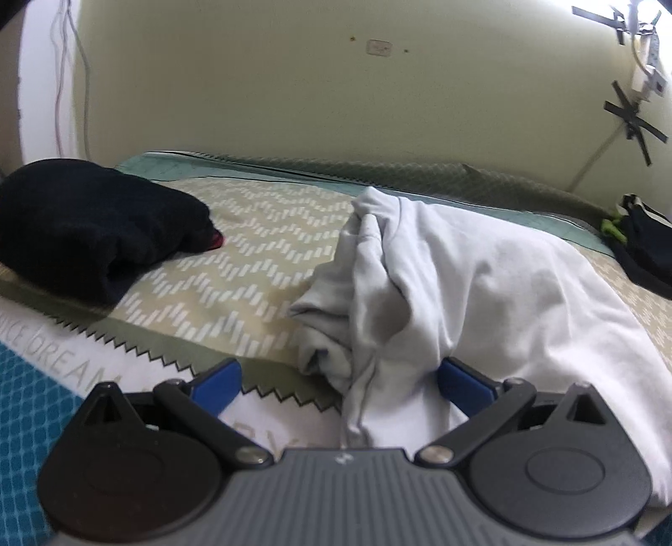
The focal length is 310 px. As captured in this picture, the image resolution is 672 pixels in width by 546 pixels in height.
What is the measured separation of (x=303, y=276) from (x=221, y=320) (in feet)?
0.23

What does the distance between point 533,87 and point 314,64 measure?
36.5 centimetres

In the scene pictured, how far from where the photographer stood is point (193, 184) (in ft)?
1.18

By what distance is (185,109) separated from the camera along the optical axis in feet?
1.33

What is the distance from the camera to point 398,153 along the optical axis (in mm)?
455

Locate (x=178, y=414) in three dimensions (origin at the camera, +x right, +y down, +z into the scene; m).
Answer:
(-0.045, 0.034, 0.071)

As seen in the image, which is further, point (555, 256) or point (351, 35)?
point (351, 35)

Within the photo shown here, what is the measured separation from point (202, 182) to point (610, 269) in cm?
53.5

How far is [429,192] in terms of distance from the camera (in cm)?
43.7

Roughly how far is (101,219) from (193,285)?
0.282 feet

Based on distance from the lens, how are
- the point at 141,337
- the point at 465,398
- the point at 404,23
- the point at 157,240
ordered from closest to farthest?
the point at 465,398 < the point at 141,337 < the point at 157,240 < the point at 404,23

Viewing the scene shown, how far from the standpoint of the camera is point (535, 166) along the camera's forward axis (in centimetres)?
45.5

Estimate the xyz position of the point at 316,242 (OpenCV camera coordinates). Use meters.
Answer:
(-0.023, -0.039, 0.266)

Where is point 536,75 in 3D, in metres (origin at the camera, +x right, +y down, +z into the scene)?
(0.327, -0.359, 0.363)

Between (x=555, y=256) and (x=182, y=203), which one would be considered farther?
(x=182, y=203)

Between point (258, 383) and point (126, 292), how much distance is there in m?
0.13

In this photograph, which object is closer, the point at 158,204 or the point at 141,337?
the point at 141,337

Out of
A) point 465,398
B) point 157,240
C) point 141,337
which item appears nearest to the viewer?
point 465,398

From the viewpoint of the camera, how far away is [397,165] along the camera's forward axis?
1.405 ft

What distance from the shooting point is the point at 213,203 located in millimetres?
312

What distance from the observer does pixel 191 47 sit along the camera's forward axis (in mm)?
346

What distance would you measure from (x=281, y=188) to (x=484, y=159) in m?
0.34

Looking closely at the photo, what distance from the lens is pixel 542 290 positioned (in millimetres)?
152
